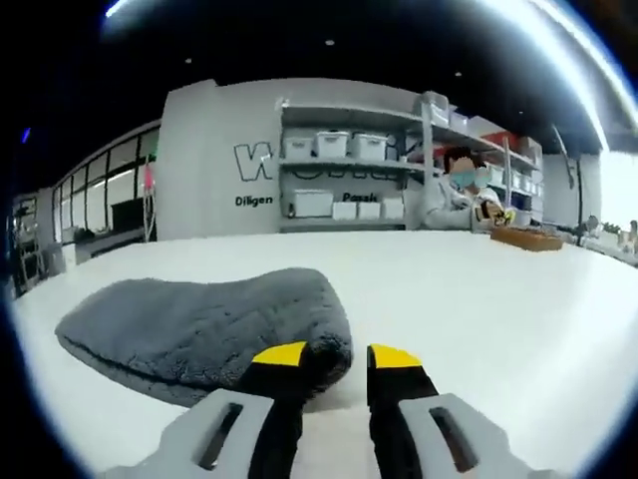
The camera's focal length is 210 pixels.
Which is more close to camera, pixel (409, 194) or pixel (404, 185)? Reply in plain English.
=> Comparing pixel (409, 194) and pixel (404, 185), the smaller distance from the camera belongs to pixel (409, 194).
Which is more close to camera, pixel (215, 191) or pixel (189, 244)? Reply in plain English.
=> Comparing pixel (215, 191) and pixel (189, 244), the smaller distance from the camera belongs to pixel (189, 244).
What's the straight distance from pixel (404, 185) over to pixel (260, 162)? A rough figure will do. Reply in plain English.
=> A straight line from pixel (404, 185) to pixel (260, 162) would be 1.8 meters long.
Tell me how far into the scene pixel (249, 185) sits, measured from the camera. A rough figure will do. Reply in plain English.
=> The distance between the camera and pixel (249, 185) comes out to 2.3 meters.
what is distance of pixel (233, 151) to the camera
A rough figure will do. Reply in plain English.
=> Looking through the camera, pixel (233, 151) is about 2.1 meters away.
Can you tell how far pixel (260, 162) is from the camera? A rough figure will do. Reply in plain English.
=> Pixel (260, 162) lies at roughly 2.2 meters from the camera.
